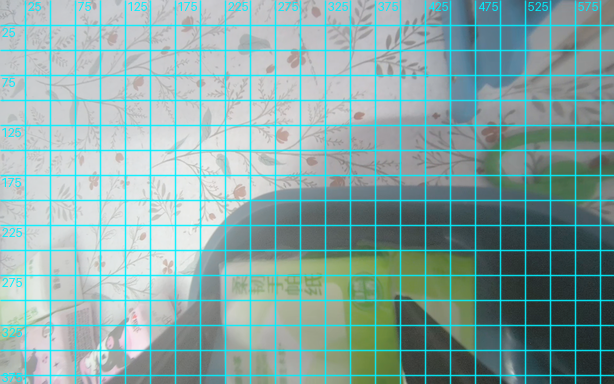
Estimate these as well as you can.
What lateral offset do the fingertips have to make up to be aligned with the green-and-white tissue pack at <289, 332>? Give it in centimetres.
0.6 left
